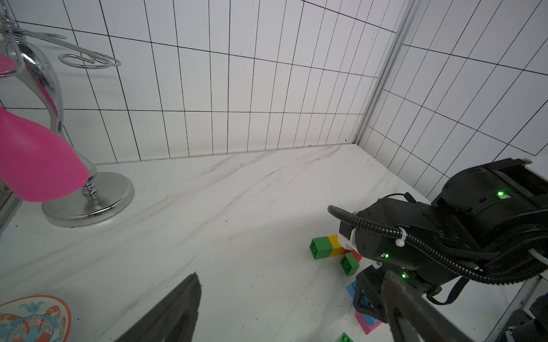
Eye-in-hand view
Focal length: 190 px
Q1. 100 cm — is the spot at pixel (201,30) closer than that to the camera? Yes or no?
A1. yes

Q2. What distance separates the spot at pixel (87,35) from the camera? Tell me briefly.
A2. 39.4 cm or so.

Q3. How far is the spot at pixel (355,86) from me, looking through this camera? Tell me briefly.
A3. Maybe 77.9 cm.

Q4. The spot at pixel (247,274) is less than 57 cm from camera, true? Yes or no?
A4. yes

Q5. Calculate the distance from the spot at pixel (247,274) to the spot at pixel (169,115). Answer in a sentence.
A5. They're about 44.8 cm apart.

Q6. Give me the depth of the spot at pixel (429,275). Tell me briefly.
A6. About 21.2 cm.

